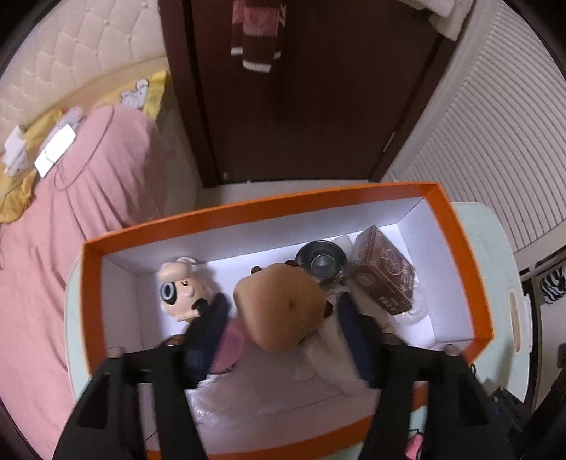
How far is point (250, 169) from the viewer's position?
2.696 ft

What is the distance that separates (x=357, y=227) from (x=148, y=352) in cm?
16.4

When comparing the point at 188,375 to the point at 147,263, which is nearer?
the point at 188,375

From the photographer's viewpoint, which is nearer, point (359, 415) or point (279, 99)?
point (359, 415)

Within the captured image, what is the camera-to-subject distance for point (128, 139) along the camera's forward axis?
0.325 meters

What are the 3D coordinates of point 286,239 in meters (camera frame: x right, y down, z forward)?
(0.002, 0.000, 0.156)

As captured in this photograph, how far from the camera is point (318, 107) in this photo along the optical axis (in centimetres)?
57.0

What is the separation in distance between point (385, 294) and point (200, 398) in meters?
0.149

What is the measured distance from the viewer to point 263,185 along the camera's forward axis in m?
0.897

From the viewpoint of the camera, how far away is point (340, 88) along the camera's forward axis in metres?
0.505

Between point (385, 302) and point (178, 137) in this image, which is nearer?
point (385, 302)

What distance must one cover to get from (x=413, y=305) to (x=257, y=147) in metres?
0.706

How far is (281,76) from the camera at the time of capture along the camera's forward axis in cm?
46.2

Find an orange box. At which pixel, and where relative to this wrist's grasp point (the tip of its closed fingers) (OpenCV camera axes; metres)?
(456,228), offset (0.124, -0.043, -0.012)

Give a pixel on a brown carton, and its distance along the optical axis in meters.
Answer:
(383, 272), 0.129 meters

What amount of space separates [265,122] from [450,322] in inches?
26.85

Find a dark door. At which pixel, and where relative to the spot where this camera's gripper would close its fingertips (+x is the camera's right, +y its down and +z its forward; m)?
(300,106), offset (0.054, -0.437, 0.436)

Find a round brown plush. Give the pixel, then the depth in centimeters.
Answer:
(279,308), 11.8 centimeters

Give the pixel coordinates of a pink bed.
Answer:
(88, 212)

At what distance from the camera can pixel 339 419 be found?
0.390 ft

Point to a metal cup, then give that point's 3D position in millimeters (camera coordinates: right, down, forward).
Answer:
[319, 262], at (24, 14, 137)

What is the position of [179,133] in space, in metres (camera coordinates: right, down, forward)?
(-0.320, -0.330, 0.562)

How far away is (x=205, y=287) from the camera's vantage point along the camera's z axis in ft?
0.441
